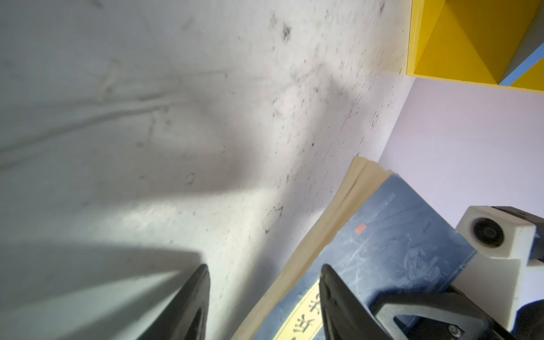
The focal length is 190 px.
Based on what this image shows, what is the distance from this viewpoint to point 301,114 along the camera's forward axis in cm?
12.0

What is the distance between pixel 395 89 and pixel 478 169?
15.01 inches

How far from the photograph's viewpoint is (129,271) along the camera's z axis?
0.067m

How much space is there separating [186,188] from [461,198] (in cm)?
72.8

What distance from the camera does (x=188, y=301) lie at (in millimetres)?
69

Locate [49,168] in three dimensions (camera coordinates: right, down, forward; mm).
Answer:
(-49, 0, 43)

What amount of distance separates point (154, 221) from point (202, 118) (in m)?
0.038

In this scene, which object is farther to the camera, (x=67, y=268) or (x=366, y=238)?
(x=366, y=238)

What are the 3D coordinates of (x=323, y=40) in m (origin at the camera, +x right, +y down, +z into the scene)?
(0.033, -0.068, 0.110)

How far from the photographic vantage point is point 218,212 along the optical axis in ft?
0.305

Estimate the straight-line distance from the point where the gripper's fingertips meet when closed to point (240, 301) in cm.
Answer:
7.7

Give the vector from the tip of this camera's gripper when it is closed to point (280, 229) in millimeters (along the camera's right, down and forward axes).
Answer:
(11, -3, 66)

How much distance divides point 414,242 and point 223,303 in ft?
0.449

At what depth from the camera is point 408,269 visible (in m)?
0.139

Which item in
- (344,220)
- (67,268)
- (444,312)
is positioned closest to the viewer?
(67,268)

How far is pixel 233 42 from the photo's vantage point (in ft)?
0.220

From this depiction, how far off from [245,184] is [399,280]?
13.6cm

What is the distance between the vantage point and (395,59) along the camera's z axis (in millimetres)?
267

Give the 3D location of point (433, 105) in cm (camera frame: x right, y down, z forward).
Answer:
(48.5, -16.9, 55.8)

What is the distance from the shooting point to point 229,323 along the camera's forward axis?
0.150m

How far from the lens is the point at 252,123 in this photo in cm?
8.9

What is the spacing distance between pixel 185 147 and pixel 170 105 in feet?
0.046

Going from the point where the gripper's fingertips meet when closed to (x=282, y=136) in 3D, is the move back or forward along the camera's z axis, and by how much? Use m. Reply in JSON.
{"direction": "forward", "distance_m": 0.018}

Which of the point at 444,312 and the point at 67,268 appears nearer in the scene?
the point at 67,268

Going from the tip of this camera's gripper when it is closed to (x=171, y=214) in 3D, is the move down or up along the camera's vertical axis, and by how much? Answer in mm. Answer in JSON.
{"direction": "up", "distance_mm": 34}

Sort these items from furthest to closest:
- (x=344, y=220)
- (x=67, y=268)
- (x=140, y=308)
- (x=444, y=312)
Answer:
(x=444, y=312) → (x=344, y=220) → (x=140, y=308) → (x=67, y=268)

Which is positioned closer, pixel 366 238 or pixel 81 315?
pixel 81 315
